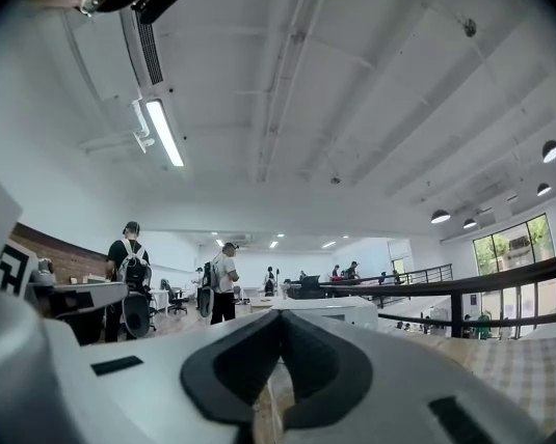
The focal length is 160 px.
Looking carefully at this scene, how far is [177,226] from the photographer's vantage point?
3057 mm

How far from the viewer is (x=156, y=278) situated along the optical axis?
3.949 metres

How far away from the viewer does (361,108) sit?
1995 mm

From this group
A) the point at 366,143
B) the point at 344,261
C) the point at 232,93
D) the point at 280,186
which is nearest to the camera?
the point at 232,93

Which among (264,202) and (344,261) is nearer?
(264,202)

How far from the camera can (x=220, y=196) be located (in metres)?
3.461

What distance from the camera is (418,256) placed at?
13.679 feet

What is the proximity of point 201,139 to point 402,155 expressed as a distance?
4.260 metres

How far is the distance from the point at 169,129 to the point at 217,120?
0.836 metres

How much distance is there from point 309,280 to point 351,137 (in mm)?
2805

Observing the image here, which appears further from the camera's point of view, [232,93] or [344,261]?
[344,261]

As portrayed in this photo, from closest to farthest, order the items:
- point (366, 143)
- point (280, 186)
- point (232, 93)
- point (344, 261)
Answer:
1. point (232, 93)
2. point (366, 143)
3. point (280, 186)
4. point (344, 261)

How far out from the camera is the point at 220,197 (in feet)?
11.338

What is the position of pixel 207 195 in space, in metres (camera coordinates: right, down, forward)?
(-1.614, -0.622, 3.403)

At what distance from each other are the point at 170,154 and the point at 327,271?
222.68 inches

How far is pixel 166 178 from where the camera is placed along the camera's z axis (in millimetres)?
3226

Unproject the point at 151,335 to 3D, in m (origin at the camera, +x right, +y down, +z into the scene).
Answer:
(-2.397, 2.079, 2.004)

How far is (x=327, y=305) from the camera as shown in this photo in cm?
57.3

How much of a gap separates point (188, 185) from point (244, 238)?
2.467 meters

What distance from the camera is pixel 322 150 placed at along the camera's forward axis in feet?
10.107

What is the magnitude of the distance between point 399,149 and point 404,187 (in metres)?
1.345

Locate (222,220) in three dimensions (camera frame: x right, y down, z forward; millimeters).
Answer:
(-1202, -43, 3312)

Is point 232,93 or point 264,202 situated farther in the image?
point 264,202
